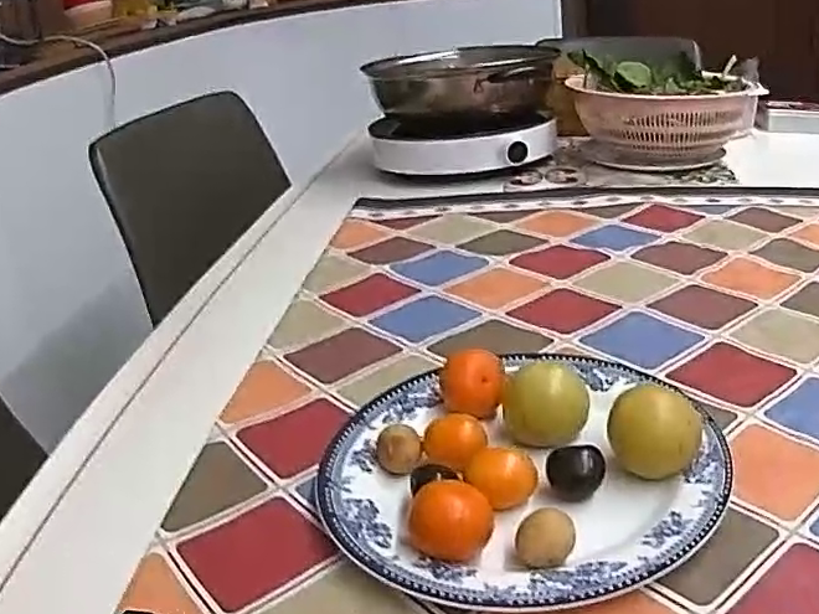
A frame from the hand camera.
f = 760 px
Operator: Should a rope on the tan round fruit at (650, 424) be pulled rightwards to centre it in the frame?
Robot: No.
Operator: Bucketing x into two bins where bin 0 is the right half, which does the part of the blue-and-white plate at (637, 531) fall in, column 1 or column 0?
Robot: Column 0.
